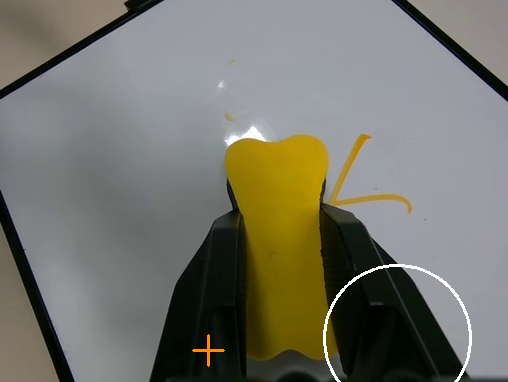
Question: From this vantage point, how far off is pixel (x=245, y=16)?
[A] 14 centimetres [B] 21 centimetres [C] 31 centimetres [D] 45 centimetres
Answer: [A] 14 centimetres

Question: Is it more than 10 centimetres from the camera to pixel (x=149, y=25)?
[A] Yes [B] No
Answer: [A] Yes

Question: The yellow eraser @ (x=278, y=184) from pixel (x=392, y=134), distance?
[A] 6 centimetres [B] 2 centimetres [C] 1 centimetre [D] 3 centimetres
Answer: [A] 6 centimetres

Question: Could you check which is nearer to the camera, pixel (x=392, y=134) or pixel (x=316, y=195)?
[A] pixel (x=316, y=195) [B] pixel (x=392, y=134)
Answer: [A] pixel (x=316, y=195)

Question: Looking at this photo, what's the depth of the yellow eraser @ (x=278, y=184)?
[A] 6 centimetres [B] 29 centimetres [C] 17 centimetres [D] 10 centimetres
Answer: [D] 10 centimetres

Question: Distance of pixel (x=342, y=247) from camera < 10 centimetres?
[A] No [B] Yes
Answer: [B] Yes

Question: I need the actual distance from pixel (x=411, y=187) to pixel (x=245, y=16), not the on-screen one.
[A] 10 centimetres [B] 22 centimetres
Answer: [A] 10 centimetres

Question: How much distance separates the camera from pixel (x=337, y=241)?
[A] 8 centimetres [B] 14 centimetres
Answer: [A] 8 centimetres

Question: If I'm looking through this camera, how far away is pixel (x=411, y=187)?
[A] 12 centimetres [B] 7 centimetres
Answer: [A] 12 centimetres

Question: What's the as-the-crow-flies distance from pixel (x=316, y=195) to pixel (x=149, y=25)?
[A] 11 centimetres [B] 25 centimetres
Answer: [A] 11 centimetres

